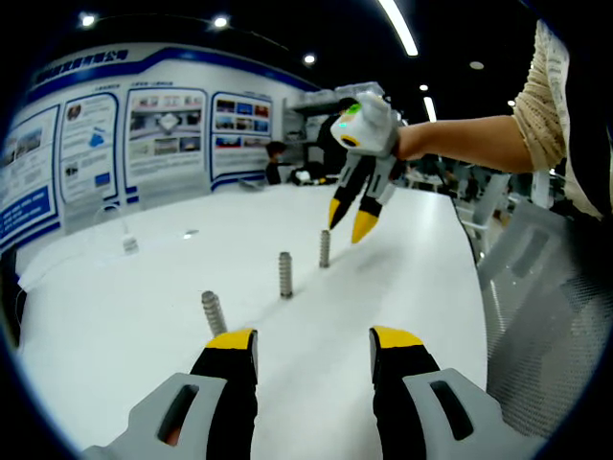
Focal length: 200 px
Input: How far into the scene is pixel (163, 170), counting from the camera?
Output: About 157.1 cm from the camera.
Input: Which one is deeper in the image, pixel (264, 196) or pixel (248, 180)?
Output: That's pixel (248, 180).
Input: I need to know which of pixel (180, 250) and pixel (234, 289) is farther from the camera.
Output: That would be pixel (180, 250).
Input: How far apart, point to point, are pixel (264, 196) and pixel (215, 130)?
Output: Roughly 163.7 cm in a straight line.
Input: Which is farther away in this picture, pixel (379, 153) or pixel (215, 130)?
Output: Pixel (215, 130) is farther.
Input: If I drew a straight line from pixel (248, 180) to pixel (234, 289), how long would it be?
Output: About 247.5 cm.
